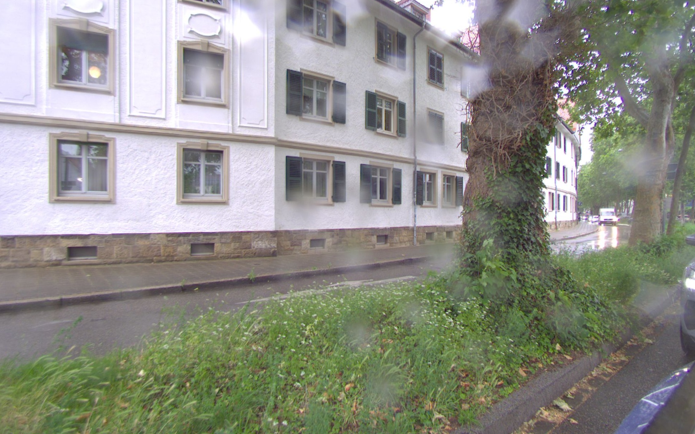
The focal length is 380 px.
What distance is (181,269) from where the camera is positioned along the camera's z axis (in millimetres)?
10035

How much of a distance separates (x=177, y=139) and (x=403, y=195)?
9.60m

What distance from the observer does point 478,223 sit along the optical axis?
4.89 m

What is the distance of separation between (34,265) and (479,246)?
1125 centimetres

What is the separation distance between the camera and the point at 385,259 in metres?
12.4

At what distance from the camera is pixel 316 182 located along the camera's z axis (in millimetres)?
14370

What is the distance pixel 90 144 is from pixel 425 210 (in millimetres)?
13490

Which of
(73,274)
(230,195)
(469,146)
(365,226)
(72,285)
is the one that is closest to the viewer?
(469,146)

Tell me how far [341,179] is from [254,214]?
3.77 meters

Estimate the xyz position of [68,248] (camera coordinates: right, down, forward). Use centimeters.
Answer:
(-764, 83, 1047)

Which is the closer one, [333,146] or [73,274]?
[73,274]

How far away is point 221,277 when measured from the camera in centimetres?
903

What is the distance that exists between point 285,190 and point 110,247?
546 centimetres

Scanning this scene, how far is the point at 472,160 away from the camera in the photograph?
505cm

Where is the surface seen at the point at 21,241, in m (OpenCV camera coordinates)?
(-8.49, 0.60, 9.97)

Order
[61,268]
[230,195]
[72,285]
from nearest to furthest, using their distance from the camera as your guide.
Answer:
[72,285] < [61,268] < [230,195]

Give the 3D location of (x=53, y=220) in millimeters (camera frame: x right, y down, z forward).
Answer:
(-7953, 80, 10342)

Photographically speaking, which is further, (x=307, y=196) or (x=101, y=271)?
(x=307, y=196)

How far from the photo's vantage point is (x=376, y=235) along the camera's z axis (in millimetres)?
15929

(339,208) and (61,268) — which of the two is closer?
(61,268)

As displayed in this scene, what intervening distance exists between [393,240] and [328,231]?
3666 mm

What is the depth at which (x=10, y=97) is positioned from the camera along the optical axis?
988 cm

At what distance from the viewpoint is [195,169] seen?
40.4ft
